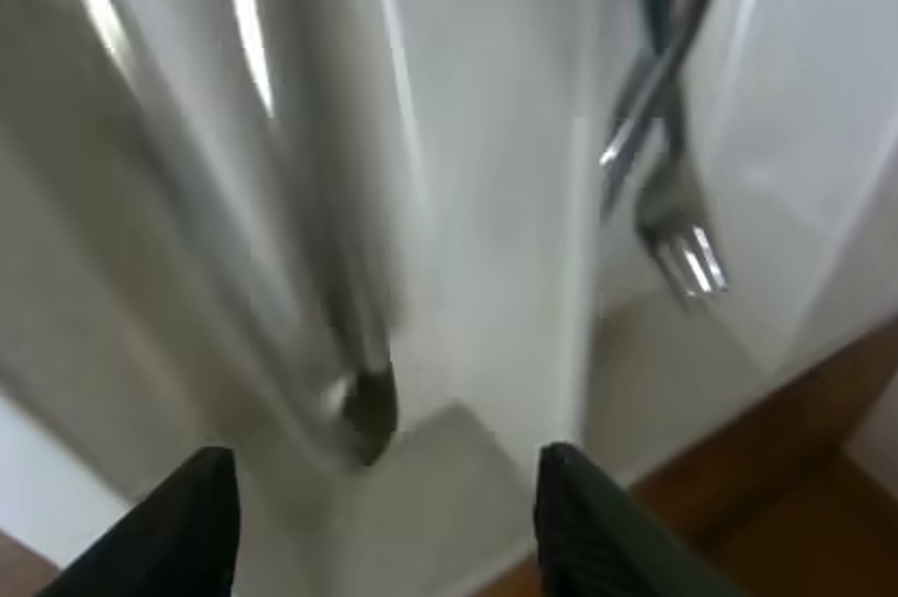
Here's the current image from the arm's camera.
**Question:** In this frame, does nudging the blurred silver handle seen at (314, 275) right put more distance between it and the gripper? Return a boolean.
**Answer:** false

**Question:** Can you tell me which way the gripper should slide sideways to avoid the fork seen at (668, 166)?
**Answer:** left

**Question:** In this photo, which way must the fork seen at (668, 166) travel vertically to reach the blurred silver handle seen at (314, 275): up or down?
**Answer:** down

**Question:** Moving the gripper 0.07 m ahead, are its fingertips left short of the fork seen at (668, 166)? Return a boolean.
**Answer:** true

